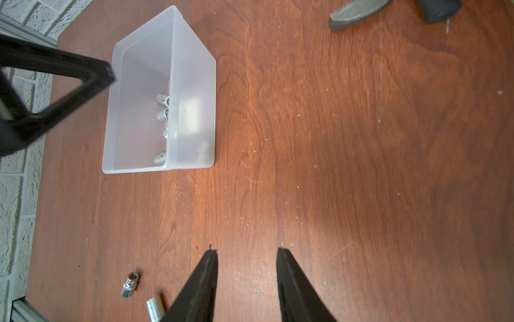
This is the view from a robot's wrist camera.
Counting only the direction the gripper points, the short socket @ <131, 283> is ahead of the jaw tips by 87 mm.
In the wrist camera view, aligning the jaws with the short socket @ <131, 283> takes a move of 164 mm to the left and 168 mm down.
